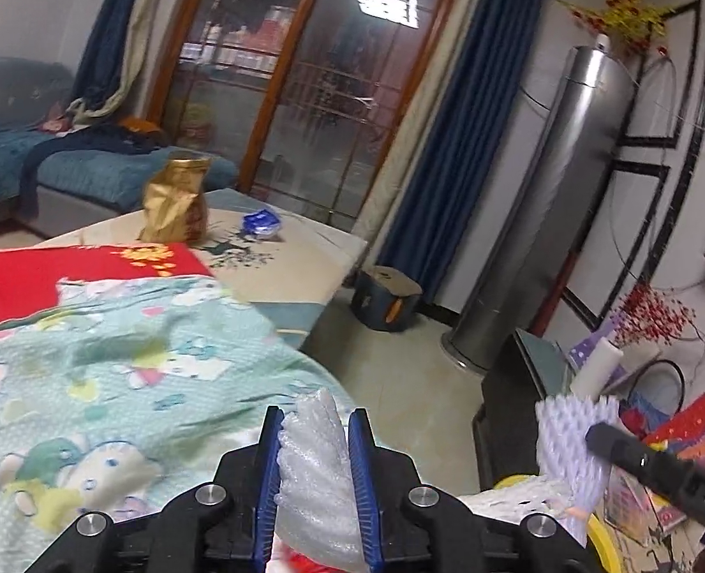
What's the range from the camera to point 127,440? (Unit: cm) No need to be exact. Format: JSON Answer: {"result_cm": 23}
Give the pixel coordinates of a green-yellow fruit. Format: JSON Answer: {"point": null}
Quick one: the cartoon-print sheet at 0,403 or point 182,239, which is farther out from the camera? Format: JSON Answer: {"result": "point 182,239"}
Estimate the distance between the camera and the gold bag at 175,202. (Unit: cm) No need to be exact. Format: JSON Answer: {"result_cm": 91}
Give the depth of the small blue wrapper at 261,223 relative to the camera. (Unit: cm) No need to be exact. Format: JSON Answer: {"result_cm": 127}
